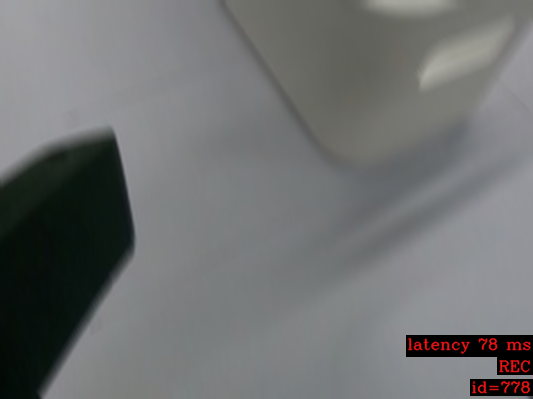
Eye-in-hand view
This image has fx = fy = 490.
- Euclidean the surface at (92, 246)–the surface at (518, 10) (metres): 0.152
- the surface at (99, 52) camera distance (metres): 0.252
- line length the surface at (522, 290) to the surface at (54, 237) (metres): 0.180
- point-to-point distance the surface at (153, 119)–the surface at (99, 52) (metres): 0.051
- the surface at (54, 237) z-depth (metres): 0.074
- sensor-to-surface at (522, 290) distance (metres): 0.187
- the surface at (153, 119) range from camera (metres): 0.232
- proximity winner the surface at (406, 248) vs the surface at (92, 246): surface at (92, 246)
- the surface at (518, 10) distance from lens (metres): 0.154
